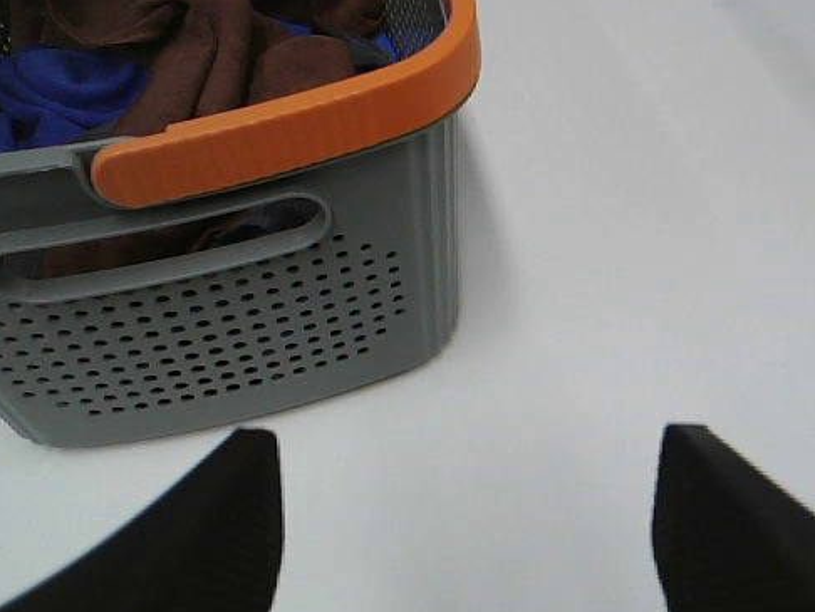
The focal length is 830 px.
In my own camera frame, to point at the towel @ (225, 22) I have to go up.
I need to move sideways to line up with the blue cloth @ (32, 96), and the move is 0.228 metres to the left.
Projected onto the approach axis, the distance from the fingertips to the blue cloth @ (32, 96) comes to 0.355 metres.
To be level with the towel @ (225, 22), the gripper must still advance 0.366 metres.
